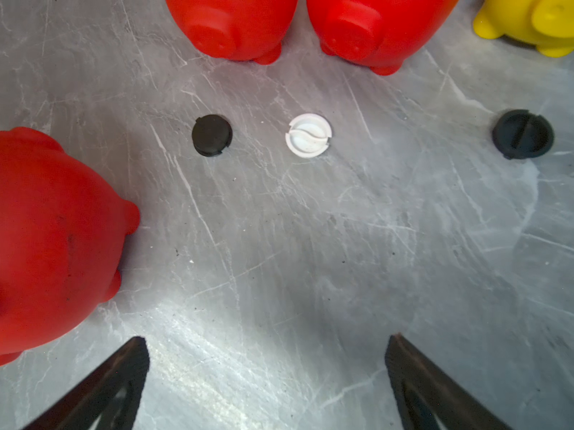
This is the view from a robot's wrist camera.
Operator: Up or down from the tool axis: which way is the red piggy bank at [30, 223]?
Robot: Up.
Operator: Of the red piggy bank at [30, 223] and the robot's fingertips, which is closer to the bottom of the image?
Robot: The robot's fingertips.
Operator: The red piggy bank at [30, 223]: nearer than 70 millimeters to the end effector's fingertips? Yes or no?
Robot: No.
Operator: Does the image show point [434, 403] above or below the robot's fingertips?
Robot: Below.
